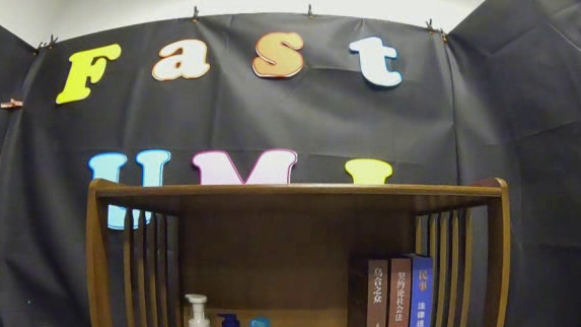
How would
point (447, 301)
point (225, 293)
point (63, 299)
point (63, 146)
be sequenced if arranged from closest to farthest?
point (447, 301) < point (225, 293) < point (63, 299) < point (63, 146)

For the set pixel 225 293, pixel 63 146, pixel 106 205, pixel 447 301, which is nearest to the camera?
pixel 106 205

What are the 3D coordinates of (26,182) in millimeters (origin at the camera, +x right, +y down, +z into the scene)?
(-1076, 15, 1056)

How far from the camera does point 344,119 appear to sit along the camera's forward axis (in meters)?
1.17

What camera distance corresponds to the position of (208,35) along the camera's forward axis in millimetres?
1313

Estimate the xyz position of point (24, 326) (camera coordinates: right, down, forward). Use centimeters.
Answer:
(-105.6, 64.6, 83.0)

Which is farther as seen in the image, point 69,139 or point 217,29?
point 217,29

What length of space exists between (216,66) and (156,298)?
102.2 cm

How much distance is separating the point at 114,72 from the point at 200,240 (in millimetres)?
1024

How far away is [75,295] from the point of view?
3.076 feet

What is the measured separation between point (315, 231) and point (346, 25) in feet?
3.57

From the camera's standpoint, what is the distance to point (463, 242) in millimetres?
468

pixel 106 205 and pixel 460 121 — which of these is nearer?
pixel 106 205

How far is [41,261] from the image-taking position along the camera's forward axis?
962 millimetres

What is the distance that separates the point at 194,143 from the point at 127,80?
0.48 metres

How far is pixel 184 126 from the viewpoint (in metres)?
1.17

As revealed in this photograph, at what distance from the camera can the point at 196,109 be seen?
1.19 meters

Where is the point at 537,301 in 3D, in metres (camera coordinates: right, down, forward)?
(0.743, 0.409, 0.698)

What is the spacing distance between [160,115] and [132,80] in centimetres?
25.8

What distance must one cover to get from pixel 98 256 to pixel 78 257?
822mm

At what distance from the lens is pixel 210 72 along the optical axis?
1.25 metres

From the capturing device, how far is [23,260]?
3.044 feet
